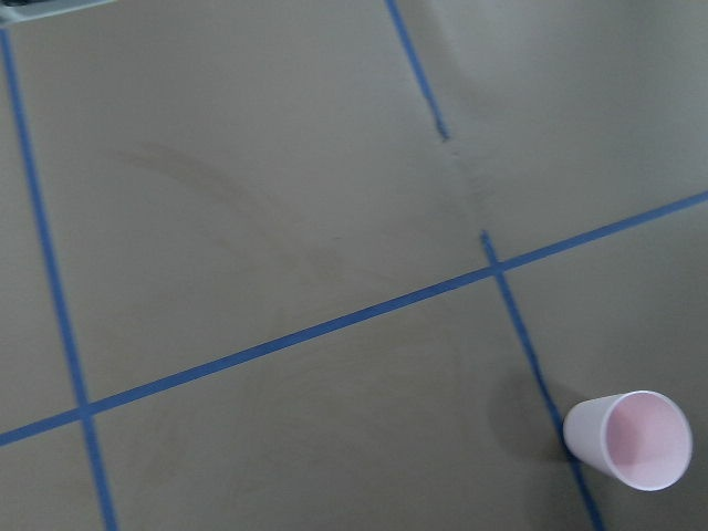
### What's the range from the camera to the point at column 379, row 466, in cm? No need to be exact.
46

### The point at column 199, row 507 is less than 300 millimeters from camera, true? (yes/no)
No.

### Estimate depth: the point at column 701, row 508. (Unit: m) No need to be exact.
0.48

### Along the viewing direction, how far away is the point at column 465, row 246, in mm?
520

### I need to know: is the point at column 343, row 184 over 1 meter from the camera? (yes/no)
No.

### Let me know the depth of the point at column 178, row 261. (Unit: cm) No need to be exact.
49

